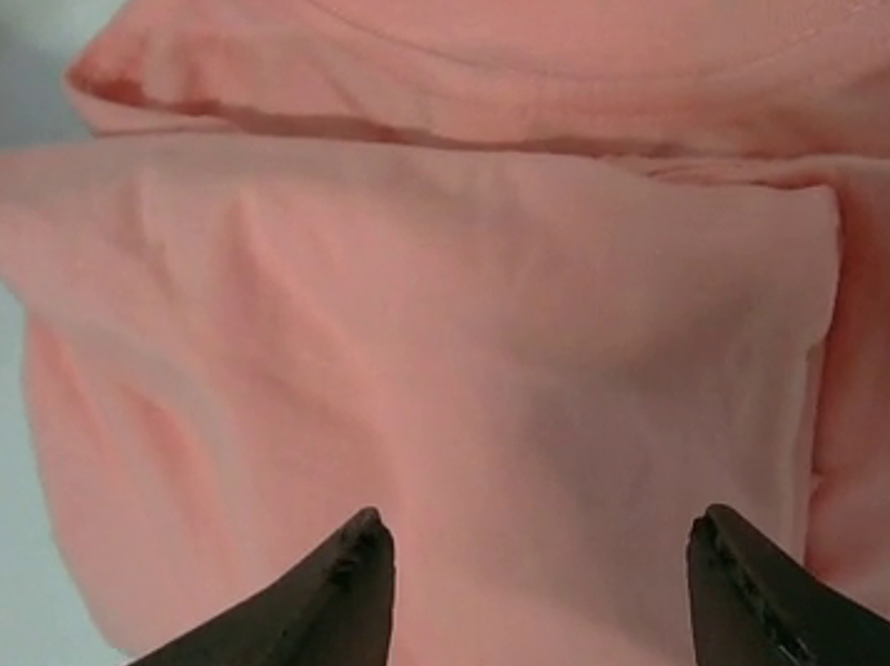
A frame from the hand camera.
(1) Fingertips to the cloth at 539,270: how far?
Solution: 5.3 cm
